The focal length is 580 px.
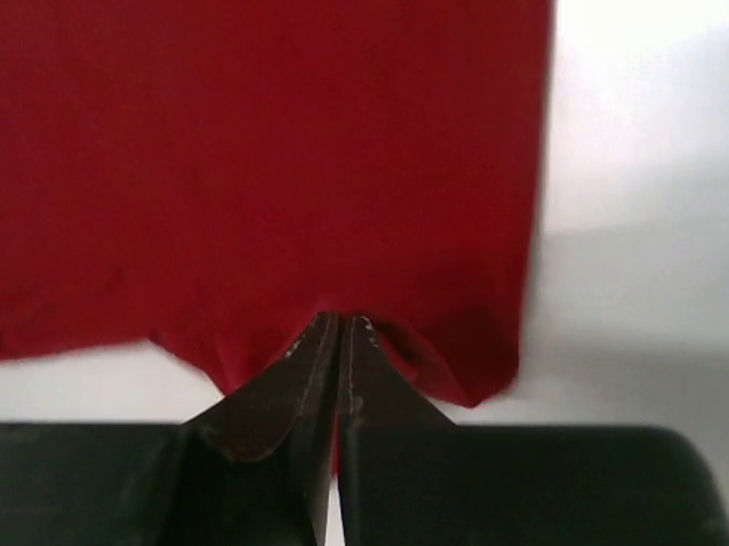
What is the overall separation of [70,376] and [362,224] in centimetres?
27.5

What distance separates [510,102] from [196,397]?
22.9 centimetres

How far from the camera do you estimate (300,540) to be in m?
0.07

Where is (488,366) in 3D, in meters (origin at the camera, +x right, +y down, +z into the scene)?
(0.046, 0.035, 0.218)

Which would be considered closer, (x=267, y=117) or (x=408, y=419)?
(x=408, y=419)

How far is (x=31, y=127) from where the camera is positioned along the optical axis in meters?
0.33

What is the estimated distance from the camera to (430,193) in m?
0.21

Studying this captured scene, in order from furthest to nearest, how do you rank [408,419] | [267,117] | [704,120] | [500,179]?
1. [267,117]
2. [500,179]
3. [704,120]
4. [408,419]

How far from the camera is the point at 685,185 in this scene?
17.6 centimetres

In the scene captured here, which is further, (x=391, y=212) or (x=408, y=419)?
(x=391, y=212)

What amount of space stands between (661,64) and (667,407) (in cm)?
11.1

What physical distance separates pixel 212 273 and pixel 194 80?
89mm

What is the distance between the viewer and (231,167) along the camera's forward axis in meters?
0.26

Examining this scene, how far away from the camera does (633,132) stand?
0.18 metres

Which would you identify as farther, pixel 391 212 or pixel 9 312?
pixel 9 312

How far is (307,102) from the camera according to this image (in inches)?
9.12

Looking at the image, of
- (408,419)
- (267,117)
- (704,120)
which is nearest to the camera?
(408,419)

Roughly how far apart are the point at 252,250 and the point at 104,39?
0.440ft

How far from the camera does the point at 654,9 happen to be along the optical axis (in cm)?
16.9

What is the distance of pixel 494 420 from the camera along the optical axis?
0.23 m

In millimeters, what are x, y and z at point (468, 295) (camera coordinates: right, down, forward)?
(39, 8, 216)

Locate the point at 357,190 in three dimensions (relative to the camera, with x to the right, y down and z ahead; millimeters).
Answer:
(-3, -33, 228)

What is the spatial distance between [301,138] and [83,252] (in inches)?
6.52
